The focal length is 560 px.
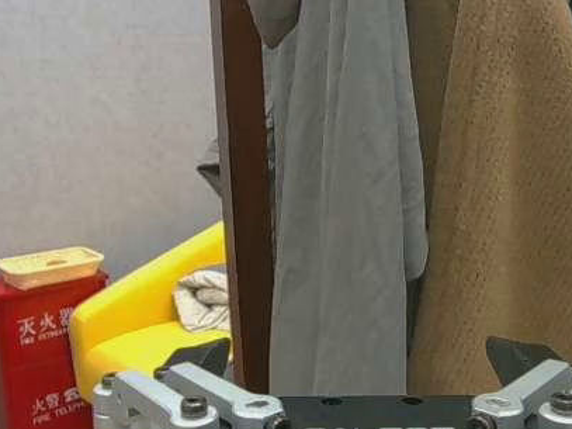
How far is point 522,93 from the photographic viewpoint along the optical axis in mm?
340

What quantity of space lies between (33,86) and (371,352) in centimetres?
184.8

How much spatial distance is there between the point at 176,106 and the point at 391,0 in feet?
6.382

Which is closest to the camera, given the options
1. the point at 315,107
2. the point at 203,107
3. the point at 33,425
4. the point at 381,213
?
the point at 381,213

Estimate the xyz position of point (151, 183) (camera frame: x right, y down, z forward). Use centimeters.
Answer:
(-50.9, -11.7, 215.2)

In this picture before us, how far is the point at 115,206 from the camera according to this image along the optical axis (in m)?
2.075

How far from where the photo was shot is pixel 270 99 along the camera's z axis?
491 millimetres

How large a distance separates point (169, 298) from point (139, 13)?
104.0cm

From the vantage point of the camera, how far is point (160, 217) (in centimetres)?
218.2

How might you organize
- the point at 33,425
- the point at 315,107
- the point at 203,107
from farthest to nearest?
the point at 203,107 → the point at 33,425 → the point at 315,107

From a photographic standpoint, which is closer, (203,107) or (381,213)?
(381,213)

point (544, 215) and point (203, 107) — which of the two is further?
point (203, 107)

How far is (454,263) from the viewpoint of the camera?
0.349m

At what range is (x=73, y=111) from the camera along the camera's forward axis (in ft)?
6.418

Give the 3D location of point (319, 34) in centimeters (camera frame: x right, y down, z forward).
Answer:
(2.3, -12.0, 37.0)

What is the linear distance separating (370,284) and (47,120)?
6.010 feet

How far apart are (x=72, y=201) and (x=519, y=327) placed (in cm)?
186.3

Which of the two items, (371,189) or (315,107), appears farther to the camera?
(315,107)

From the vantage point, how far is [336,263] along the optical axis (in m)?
0.332

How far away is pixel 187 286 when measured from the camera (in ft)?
6.155

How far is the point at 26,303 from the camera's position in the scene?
1730 millimetres

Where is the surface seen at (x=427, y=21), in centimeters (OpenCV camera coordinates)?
(10.3, -13.9, 39.2)

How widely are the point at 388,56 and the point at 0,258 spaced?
183.3 cm
